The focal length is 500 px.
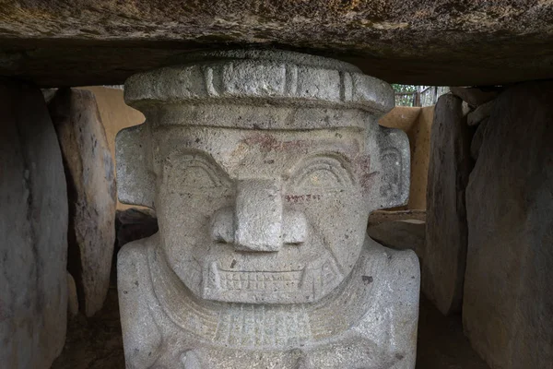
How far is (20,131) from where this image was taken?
7.52 ft

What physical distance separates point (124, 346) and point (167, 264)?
34 cm

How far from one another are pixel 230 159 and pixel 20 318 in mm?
1327

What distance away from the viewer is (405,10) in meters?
0.95

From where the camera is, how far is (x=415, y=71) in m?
1.92

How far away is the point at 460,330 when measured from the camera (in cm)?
279

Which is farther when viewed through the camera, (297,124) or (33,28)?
(297,124)

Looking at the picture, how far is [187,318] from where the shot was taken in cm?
172

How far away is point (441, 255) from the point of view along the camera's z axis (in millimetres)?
3094

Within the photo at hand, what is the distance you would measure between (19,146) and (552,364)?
2385mm

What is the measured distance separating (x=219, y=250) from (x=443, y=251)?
1.91m

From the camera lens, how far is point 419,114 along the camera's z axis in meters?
6.95

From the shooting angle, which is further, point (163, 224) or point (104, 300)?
point (104, 300)

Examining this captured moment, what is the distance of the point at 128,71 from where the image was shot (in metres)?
2.05

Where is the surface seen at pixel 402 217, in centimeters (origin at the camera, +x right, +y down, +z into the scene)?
(119, 31, 470)

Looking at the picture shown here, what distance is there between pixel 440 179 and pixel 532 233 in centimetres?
125

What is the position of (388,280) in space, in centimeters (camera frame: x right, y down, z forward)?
(40, 35, 179)

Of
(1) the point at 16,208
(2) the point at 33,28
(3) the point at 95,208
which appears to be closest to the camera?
(2) the point at 33,28

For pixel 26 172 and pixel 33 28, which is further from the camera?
pixel 26 172

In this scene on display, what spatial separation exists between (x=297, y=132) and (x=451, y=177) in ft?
5.89

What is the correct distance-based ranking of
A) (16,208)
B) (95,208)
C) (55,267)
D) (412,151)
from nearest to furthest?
(16,208), (55,267), (95,208), (412,151)

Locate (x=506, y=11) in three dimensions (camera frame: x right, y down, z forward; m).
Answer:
(0.44, -0.33, 0.95)

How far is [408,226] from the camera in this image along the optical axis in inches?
158
